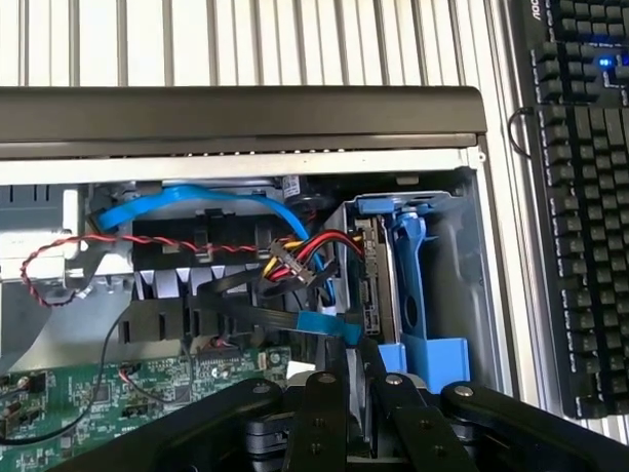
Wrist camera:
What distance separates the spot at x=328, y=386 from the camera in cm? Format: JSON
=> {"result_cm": 10.1}
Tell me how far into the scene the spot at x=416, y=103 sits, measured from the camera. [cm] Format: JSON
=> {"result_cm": 20.5}
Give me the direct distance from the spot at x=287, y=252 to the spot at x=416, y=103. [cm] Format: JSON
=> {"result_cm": 10.4}
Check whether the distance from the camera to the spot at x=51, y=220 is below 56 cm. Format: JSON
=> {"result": true}
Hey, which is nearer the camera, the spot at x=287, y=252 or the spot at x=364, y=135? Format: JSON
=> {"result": "spot at x=287, y=252"}
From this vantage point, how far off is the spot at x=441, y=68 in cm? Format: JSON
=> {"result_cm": 41.2}
